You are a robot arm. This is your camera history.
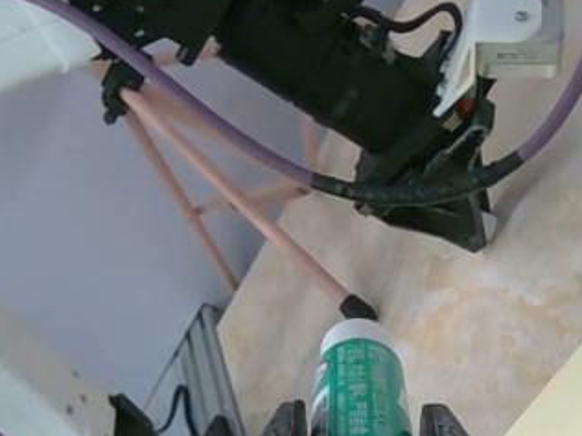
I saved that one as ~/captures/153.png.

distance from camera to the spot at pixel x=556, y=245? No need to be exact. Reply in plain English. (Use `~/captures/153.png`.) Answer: Looks like 0.45 m.
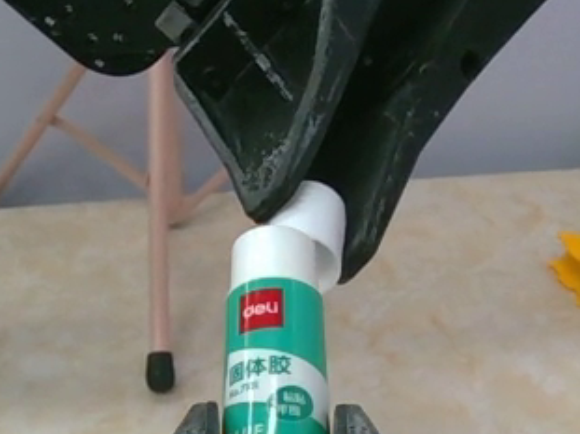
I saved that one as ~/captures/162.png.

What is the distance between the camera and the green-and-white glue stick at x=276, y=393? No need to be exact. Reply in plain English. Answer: 0.14 m, roughly.
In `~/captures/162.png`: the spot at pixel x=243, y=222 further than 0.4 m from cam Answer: Yes
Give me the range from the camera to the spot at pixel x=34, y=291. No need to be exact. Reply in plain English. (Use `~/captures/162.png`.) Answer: It's 0.64 m away.
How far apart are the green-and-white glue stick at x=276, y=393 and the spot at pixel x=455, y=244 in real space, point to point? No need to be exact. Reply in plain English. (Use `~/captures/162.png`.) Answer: Roughly 0.61 m.
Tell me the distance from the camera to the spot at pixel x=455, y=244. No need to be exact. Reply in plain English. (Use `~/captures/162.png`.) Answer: About 0.72 m from the camera.
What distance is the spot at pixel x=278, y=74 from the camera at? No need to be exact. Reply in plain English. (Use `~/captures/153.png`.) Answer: It's about 0.43 m away.
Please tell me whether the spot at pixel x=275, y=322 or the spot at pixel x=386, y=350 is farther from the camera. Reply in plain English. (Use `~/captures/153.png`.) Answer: The spot at pixel x=275, y=322 is more distant.
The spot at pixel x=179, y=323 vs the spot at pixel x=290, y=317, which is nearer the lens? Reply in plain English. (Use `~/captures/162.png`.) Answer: Going with the spot at pixel x=290, y=317.
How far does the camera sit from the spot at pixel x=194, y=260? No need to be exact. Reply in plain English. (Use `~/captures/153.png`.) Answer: Estimated at 0.94 m.
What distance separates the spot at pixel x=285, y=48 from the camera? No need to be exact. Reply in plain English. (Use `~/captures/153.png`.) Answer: 0.42 m or so.
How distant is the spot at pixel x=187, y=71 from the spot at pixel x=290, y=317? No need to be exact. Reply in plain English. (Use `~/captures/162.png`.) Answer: Close to 0.12 m.
